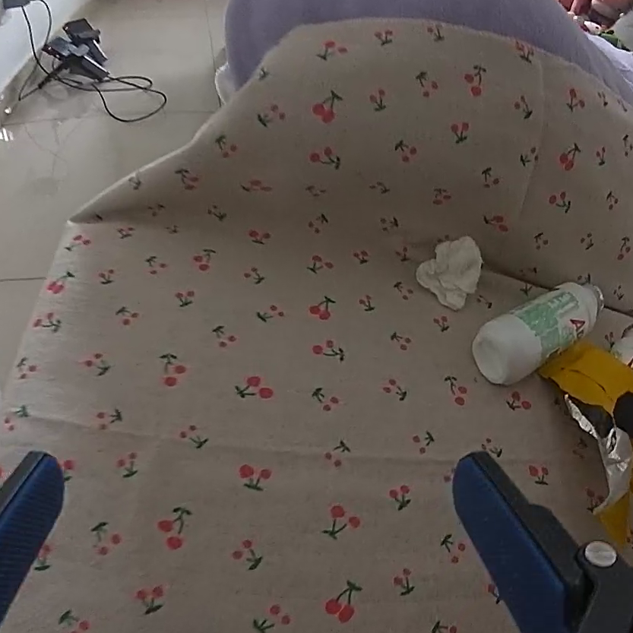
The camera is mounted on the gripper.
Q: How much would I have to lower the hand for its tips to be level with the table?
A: 0.070 m.
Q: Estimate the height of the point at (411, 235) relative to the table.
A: 0.020 m.
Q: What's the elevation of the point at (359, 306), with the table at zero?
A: 0.000 m.
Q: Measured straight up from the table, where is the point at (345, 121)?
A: 0.087 m.
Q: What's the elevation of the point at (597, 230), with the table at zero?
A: 0.067 m.
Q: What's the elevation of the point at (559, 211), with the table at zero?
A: 0.071 m.
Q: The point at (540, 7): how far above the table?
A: 0.181 m.
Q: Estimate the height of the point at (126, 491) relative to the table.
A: 0.000 m.
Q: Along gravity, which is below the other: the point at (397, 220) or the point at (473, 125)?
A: The point at (397, 220).
